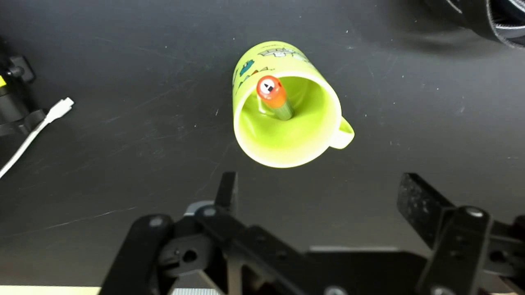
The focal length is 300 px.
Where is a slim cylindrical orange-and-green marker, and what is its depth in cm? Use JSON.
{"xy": [270, 89], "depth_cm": 19.8}
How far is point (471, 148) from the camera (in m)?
0.404
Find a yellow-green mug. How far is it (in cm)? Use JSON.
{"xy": [283, 144], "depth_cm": 28.5}
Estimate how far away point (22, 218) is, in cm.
38.4
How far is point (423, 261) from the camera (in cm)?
9.2
